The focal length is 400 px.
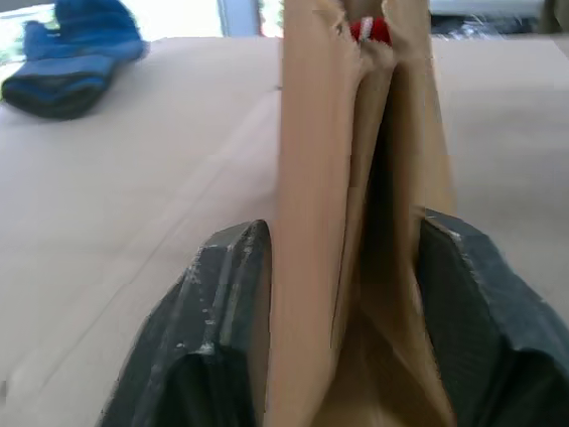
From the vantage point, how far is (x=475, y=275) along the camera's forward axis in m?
0.07

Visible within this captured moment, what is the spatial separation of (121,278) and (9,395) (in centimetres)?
7.4

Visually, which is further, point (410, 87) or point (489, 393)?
point (410, 87)

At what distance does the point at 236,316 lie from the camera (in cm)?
6.2

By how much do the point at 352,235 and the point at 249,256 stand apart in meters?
0.03

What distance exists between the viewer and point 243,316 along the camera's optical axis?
6.3cm

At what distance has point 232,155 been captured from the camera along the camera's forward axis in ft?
1.17

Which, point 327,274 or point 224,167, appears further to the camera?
point 224,167

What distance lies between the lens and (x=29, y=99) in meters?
0.47

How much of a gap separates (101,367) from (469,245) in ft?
0.58

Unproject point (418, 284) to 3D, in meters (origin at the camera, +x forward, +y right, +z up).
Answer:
(0.087, 0.030, -0.016)

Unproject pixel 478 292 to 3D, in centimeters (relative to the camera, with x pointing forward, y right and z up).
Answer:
(6.3, 3.1, -1.3)

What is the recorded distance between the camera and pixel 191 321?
62 millimetres

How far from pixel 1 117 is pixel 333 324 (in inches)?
21.23

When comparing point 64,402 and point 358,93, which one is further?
point 64,402

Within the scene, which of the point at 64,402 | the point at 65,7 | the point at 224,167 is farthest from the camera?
the point at 65,7

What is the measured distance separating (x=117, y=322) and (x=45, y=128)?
0.34 meters

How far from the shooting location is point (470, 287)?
66 millimetres

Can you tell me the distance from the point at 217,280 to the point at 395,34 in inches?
2.80

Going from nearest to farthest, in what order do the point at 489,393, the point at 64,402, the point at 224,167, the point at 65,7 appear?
1. the point at 489,393
2. the point at 64,402
3. the point at 224,167
4. the point at 65,7

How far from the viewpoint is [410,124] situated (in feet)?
0.30

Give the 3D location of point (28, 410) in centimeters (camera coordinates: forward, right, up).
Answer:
(17.2, -10.8, -8.3)

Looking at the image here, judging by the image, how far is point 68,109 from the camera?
1.550 ft
